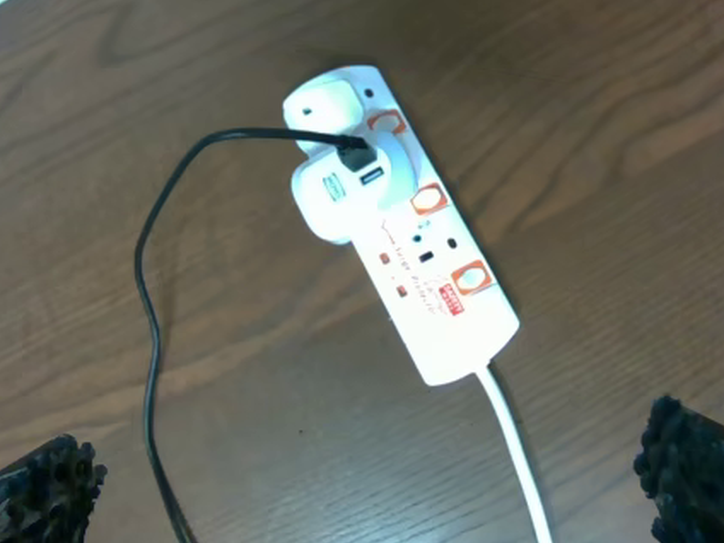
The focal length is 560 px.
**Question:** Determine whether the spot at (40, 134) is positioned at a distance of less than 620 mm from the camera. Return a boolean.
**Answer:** True

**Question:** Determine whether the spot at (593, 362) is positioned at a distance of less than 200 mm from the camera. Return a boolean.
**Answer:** False

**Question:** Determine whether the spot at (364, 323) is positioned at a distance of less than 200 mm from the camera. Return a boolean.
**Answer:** False

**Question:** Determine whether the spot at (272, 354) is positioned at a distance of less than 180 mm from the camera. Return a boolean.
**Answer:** False

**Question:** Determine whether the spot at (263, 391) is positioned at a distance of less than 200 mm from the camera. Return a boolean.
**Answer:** False

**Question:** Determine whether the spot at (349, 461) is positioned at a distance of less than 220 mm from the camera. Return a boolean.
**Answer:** False

